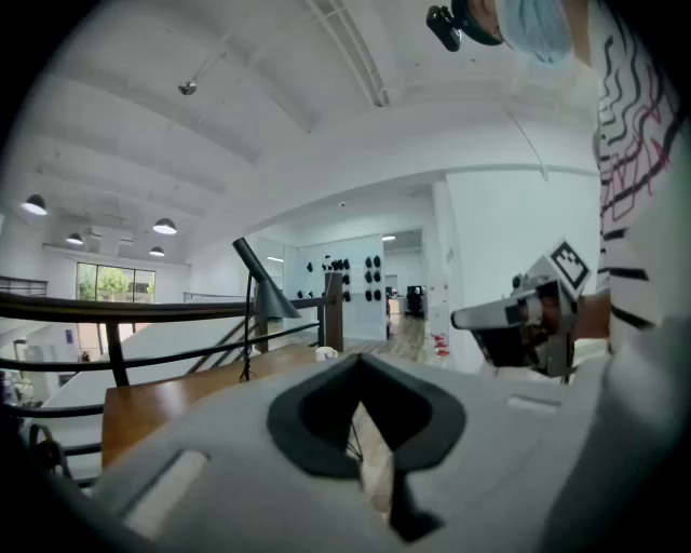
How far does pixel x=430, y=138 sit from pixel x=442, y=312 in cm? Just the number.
225
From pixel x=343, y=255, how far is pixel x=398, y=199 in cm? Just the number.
191
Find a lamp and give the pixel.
x=265, y=294
